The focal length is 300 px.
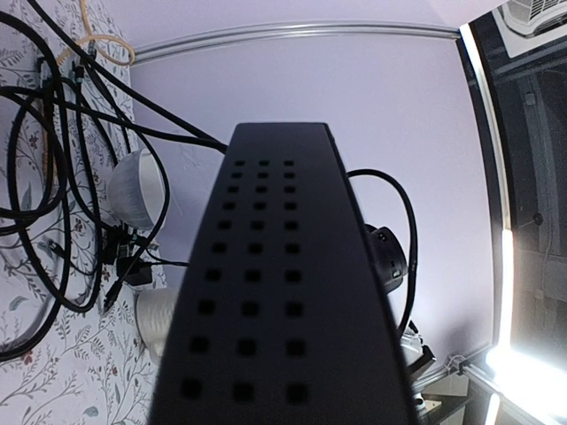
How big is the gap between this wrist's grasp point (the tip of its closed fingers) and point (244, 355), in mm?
67

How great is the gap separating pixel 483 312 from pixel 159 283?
0.965m

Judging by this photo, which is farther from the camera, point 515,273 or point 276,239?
point 515,273

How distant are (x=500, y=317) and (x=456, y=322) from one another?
5.398 ft

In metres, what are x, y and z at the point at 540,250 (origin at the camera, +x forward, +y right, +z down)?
(1.713, 2.002, 0.322)

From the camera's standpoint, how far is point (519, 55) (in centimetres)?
136.0

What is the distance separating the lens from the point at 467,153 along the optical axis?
77.5 cm

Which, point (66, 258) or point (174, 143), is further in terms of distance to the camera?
point (174, 143)

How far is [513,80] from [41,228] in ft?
8.732

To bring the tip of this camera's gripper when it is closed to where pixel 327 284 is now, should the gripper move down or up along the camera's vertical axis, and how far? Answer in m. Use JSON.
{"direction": "up", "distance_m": 0.040}

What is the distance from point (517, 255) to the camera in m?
1.769

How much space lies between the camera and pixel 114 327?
0.304 metres

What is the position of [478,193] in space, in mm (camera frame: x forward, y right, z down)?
(789, 606, -46)

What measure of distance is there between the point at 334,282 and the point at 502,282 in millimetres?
2486

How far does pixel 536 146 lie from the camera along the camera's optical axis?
5.531 ft

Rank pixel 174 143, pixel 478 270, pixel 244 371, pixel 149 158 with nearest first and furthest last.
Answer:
pixel 244 371 < pixel 149 158 < pixel 174 143 < pixel 478 270

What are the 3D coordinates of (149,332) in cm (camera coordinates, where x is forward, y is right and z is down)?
(37.0, -18.3, 17.3)

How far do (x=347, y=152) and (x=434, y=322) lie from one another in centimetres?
56.2

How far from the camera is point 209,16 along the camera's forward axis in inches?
21.65

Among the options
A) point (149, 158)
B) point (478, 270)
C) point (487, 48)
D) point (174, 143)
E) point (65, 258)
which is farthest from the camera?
point (487, 48)

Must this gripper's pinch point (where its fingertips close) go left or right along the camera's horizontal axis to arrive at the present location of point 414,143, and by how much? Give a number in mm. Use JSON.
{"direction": "right", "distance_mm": 355}

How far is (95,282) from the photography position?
27.7 centimetres

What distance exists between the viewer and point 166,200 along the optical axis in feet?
1.187

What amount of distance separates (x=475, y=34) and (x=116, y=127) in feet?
7.723

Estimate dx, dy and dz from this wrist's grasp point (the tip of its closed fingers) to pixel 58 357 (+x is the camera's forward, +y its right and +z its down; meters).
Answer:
(0.088, -0.184, 0.071)

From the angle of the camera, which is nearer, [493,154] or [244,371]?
[244,371]

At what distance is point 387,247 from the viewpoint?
269mm
